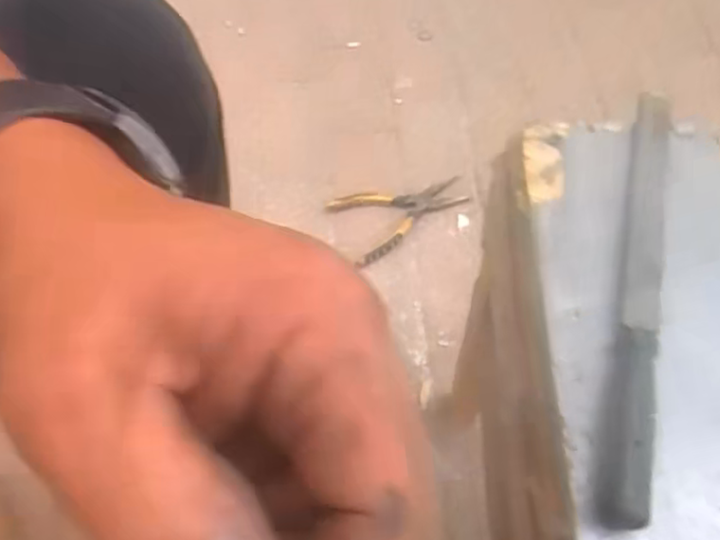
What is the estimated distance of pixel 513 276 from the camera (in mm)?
346

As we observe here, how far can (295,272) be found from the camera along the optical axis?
5.22 inches

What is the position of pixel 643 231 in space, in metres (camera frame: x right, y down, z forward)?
(0.135, -0.018, 0.311)

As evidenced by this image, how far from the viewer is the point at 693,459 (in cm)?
26.1

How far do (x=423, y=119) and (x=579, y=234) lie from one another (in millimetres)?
688

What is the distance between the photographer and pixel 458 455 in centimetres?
70.5

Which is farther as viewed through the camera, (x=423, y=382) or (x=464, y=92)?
(x=464, y=92)

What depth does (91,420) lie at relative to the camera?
11.7 centimetres

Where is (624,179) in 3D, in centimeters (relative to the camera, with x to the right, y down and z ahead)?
(13.2, -4.5, 32.9)

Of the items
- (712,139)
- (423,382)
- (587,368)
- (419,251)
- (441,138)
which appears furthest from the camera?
(441,138)

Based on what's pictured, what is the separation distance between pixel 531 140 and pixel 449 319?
17.97 inches

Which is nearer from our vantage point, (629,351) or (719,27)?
(629,351)

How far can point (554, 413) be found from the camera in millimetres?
276

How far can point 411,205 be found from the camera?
86.9cm

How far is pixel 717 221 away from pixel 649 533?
15.7 cm

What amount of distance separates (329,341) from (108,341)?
42 mm

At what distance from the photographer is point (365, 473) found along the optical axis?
4.93 inches

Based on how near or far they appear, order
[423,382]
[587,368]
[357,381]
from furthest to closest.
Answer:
[423,382], [587,368], [357,381]

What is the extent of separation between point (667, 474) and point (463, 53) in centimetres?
86.7

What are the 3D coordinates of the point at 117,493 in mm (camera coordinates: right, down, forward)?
(-42, 39, 114)

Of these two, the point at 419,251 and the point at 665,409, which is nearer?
the point at 665,409

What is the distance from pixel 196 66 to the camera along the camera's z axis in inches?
15.89
